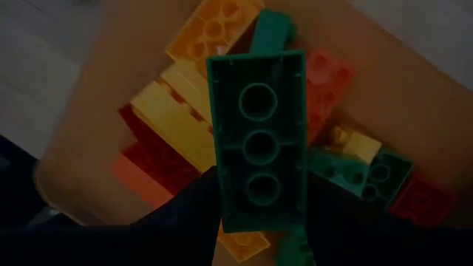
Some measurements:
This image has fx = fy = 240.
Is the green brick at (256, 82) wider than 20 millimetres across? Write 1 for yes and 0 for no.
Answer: 1
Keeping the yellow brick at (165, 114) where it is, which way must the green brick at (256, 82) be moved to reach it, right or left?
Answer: Left
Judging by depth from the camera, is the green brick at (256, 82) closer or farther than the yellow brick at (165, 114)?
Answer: Closer
